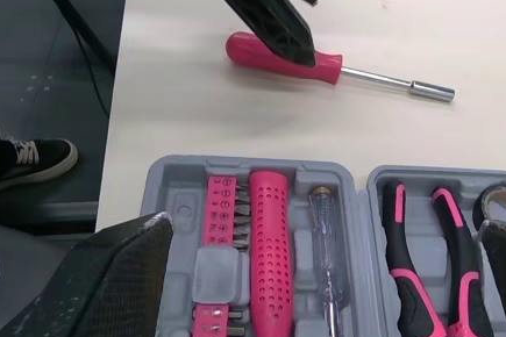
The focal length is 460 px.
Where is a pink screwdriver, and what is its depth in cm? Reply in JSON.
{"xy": [246, 50], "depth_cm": 33.3}
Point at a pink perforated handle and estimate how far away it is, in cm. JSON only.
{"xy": [272, 302], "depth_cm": 22.4}
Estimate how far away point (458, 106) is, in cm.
34.2
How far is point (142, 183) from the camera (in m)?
0.28
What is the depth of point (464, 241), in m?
0.26
